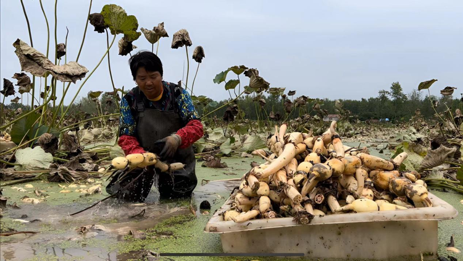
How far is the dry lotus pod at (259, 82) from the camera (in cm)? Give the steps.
Opposite edges: (249, 84), (269, 84)
Real span ≈ 28.3 cm
Span in pixels = 269 − 249 = 20 px
Focal length ≈ 390 px
Distance from the camera = focal length × real span ÷ span in pixels = 390 × 28.3 ÷ 20 = 551.9 cm
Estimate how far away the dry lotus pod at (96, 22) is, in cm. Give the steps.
Opposite edges: (93, 13), (102, 33)
Real span ≈ 21.5 cm
Span in pixels = √((102 − 93)² + (33 − 13)²) = 22 px
Distance from the camera = focal length × real span ÷ span in pixels = 390 × 21.5 ÷ 22 = 381.1 cm
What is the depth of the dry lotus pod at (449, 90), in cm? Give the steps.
Opposite edges: (440, 93), (456, 88)
Real span ≈ 23.1 cm
Span in pixels = √((456 − 440)² + (93 − 88)²) = 17 px
Distance from the camera = focal length × real span ÷ span in pixels = 390 × 23.1 ÷ 17 = 529.9 cm
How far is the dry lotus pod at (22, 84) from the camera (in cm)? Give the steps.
Opposite edges: (19, 72), (27, 92)
Real span ≈ 21.9 cm
Span in pixels = √((27 − 19)² + (92 − 72)²) = 22 px
Distance from the camera = focal length × real span ÷ span in pixels = 390 × 21.9 ÷ 22 = 388.2 cm
